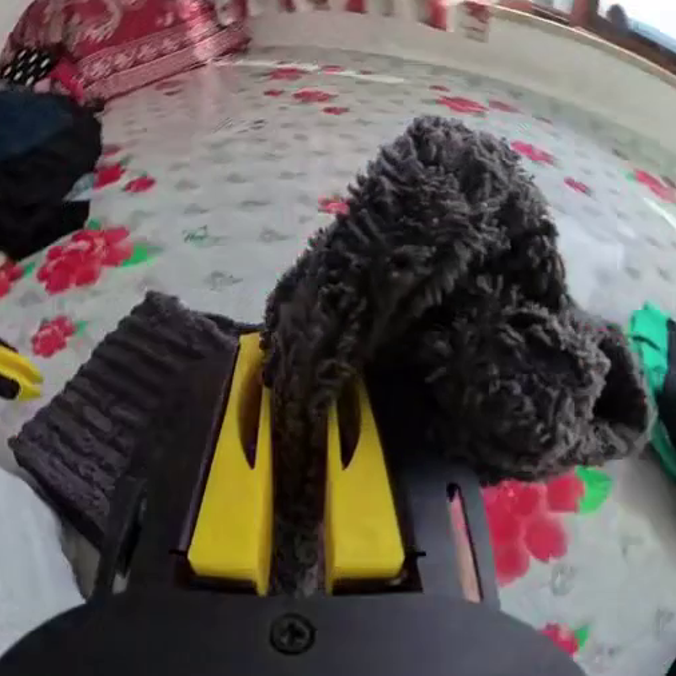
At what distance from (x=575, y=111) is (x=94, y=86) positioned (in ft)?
7.192

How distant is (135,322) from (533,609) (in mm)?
581

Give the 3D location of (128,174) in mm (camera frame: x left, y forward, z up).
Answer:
(546, 839, 446)

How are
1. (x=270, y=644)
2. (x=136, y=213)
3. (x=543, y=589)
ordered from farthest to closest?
(x=136, y=213) → (x=543, y=589) → (x=270, y=644)

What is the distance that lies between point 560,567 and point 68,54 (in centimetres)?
223.4

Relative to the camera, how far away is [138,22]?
1.253 meters

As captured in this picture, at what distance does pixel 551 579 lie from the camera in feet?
1.141

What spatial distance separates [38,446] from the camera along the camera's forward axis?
1.026 feet

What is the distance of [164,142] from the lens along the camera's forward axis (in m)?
0.969

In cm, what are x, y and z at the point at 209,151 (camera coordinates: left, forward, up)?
(34.1, 91.3, 51.8)

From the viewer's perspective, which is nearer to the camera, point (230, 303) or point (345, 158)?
point (230, 303)

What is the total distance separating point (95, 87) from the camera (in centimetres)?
123.6

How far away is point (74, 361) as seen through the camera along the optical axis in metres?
0.465

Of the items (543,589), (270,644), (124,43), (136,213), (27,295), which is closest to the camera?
(270,644)

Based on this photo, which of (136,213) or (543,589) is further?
(136,213)

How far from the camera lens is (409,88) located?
135.6 centimetres

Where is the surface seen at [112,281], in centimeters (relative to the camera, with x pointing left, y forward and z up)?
(39.5, 57.6, 10.3)

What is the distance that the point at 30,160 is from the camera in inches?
25.28

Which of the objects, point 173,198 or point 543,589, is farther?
point 173,198

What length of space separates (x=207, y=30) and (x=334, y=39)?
70.4 centimetres

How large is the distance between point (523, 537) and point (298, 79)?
1722 mm

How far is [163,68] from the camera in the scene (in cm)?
148.1

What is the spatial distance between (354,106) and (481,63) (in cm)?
82.1
